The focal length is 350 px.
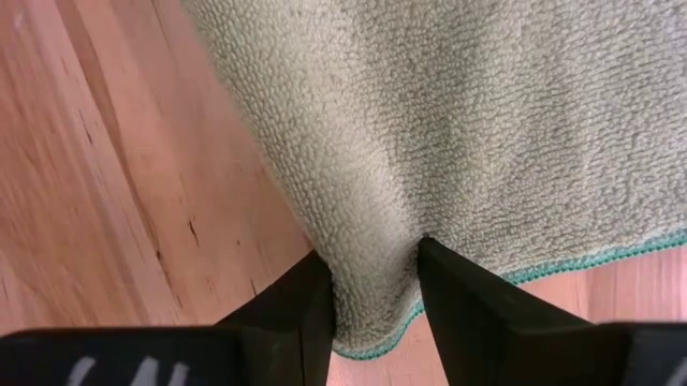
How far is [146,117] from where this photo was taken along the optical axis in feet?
0.320

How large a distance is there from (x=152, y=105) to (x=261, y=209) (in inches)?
1.65

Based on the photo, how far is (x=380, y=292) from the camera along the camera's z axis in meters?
0.104

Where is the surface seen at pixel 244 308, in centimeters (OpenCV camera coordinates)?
(-1.9, 2.1, 6.4)

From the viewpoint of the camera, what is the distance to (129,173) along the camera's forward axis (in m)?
0.101

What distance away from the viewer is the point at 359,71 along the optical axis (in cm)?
9.3

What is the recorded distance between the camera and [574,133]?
9.7 centimetres

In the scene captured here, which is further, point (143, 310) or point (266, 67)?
point (143, 310)

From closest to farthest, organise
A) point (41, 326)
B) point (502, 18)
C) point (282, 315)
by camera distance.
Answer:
1. point (282, 315)
2. point (502, 18)
3. point (41, 326)

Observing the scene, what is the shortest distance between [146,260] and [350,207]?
0.067 metres

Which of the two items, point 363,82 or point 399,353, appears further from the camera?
point 399,353

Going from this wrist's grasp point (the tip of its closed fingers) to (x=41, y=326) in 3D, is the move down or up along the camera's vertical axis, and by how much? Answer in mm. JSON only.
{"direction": "down", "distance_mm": 24}

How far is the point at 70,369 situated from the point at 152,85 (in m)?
0.080

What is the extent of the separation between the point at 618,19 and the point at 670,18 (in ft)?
0.048

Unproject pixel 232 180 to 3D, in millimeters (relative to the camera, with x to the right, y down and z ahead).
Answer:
(-34, -4, 103)

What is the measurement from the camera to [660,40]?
9.3 centimetres

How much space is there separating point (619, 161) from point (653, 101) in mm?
18

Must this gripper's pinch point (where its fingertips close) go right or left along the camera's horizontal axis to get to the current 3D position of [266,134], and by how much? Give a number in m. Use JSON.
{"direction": "left", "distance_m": 0.033}

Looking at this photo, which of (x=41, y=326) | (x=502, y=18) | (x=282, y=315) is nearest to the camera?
(x=282, y=315)

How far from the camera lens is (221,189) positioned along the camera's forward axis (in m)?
0.103

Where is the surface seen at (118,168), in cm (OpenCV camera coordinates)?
(-6.7, -0.7, 10.1)

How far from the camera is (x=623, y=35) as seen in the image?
0.302 ft

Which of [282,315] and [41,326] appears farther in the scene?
[41,326]

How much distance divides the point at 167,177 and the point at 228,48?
4.1 centimetres

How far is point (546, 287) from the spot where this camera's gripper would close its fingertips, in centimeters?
5.9

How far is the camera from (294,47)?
0.291 ft

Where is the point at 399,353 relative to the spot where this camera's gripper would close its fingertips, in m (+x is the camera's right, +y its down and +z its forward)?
(0.008, 0.037, 0.011)
